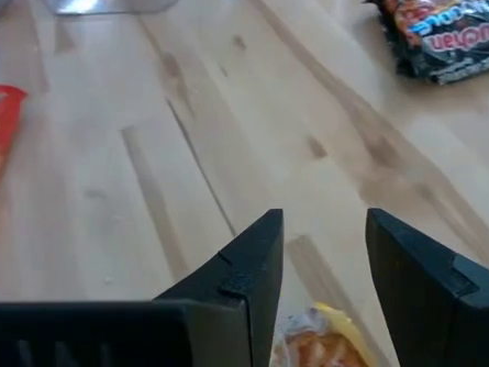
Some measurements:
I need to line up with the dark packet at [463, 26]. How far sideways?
Right 11.7cm
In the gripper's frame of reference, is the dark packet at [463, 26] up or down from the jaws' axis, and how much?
Up 6.2cm
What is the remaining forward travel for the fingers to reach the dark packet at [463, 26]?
20.4cm
